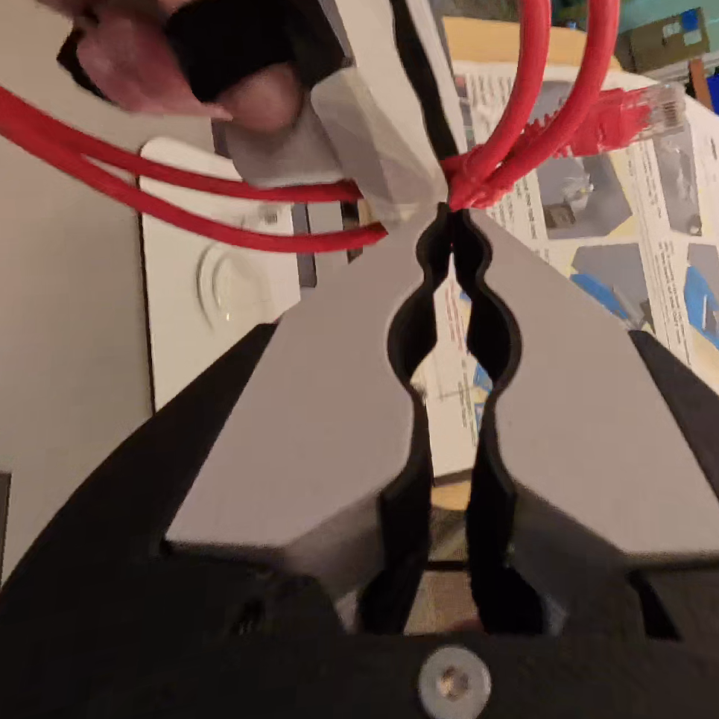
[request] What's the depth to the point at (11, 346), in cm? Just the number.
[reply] 35.8
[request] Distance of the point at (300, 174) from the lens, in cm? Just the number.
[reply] 16.6
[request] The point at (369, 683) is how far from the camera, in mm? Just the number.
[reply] 55
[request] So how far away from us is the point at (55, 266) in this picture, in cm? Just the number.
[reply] 38.1
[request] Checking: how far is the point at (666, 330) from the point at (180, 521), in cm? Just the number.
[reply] 43.9
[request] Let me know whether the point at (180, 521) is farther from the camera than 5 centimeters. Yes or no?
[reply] Yes.
